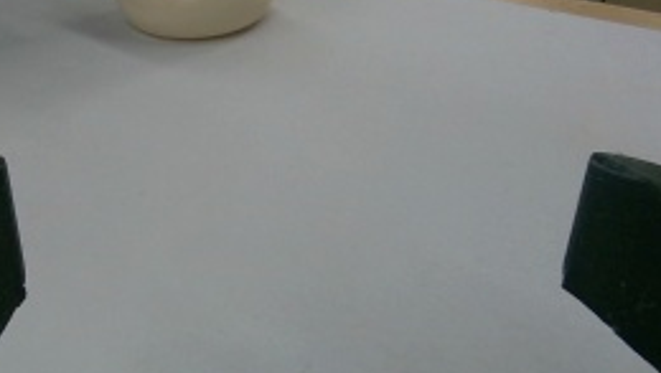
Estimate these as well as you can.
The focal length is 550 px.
**Now find how far the surface at (232, 204) is from the surface at (59, 260). Give it in centimetres.**
6.7

**Depth to the surface at (469, 234), please. Give it in centimetres.**
20.9

**Let me know the depth of the surface at (232, 204). Give it in centimetres.**
21.4

**From the camera, how far is the surface at (59, 260) (centimetres)?**
18.3

**quick check: the surface at (62, 234) or the surface at (72, 326) closer to cam?**
surface at (72, 326)

**What's the depth to the surface at (69, 366) (centimetres)?**
15.1

**How far is the surface at (69, 366) to the surface at (507, 219) (centimetres)?**
16.0

